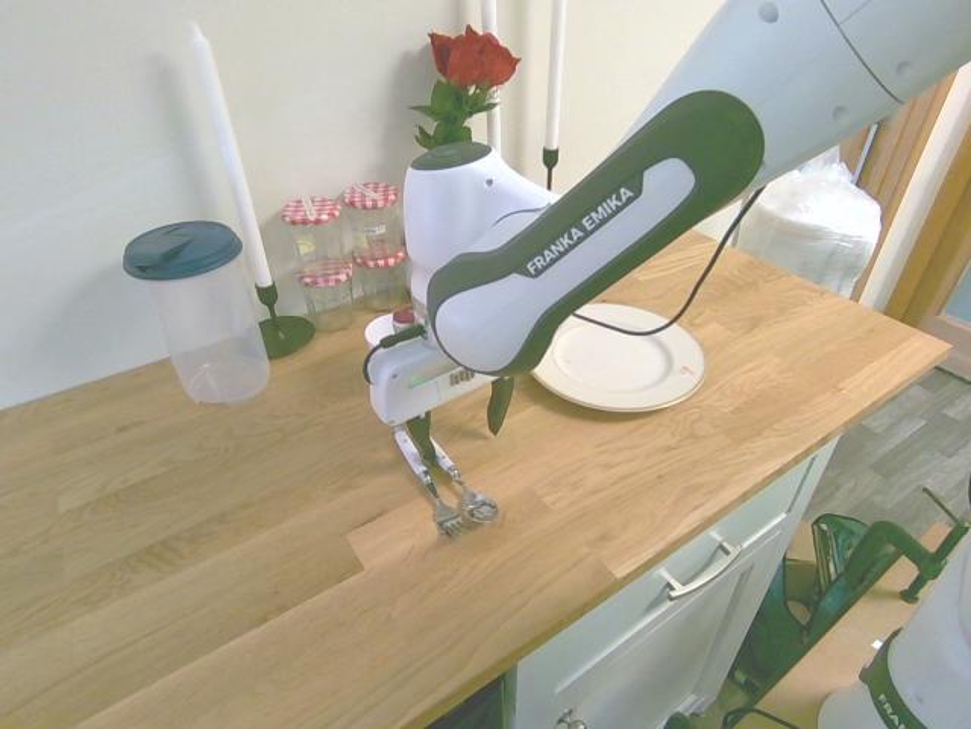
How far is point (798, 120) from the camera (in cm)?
30.7
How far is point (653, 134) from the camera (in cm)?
31.8
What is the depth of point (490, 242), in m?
0.433
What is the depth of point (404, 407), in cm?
59.0
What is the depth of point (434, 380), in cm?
59.4
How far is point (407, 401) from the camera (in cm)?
58.8
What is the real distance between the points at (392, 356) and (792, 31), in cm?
39.3
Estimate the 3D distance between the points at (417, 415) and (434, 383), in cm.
4.4
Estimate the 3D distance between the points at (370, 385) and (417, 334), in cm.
7.0
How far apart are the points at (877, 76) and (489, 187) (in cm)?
26.1
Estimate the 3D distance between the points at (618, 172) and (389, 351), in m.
0.297
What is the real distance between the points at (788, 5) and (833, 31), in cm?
2.6
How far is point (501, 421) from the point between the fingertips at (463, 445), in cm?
5.4
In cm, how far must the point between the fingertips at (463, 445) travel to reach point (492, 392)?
7.7
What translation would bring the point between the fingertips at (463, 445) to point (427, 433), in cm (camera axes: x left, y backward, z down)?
3.7, 6.5, -2.2
